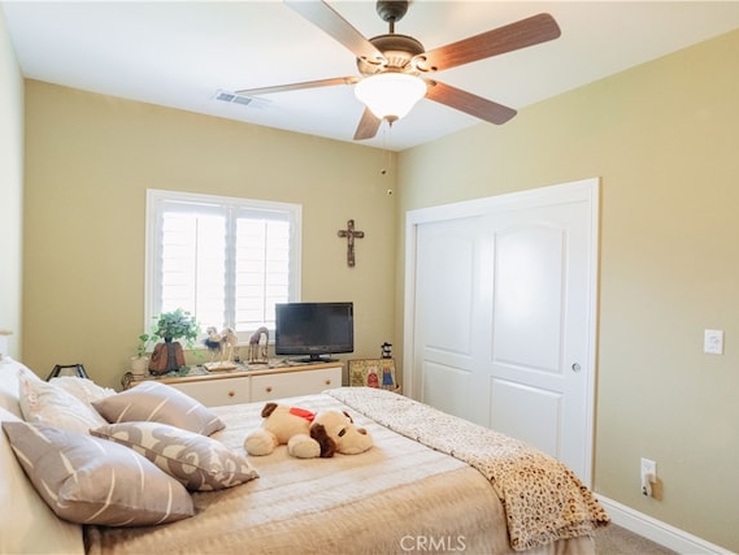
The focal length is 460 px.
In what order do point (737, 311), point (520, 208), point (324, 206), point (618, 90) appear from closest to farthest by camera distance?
point (737, 311)
point (618, 90)
point (520, 208)
point (324, 206)

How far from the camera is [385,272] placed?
458cm

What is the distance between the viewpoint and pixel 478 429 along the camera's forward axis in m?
2.14

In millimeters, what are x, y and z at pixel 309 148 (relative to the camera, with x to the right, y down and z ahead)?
(-543, -1164, 4119)

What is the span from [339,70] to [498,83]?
1.03 meters

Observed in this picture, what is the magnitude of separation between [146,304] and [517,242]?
9.25ft

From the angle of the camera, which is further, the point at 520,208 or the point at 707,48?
the point at 520,208

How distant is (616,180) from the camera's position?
2850mm

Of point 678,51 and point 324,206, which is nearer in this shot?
point 678,51

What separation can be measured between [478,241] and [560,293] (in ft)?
2.74

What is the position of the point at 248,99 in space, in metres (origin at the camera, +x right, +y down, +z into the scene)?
(-0.87, -1.28, 3.25)

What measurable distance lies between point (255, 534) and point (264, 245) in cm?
288

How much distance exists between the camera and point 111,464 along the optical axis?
1.13 m

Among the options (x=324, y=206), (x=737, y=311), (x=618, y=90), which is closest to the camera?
(x=737, y=311)

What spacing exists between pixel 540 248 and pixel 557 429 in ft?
4.09

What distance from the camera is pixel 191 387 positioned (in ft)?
10.2

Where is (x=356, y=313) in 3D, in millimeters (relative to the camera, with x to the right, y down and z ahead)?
(-128, 351, 4409)

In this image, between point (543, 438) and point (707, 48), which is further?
point (543, 438)

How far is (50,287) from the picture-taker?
3034 millimetres

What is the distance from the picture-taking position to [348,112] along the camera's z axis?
3.51 metres

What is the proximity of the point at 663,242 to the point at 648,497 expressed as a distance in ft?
4.73

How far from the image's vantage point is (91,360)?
3168mm

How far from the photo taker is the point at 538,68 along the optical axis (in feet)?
9.10
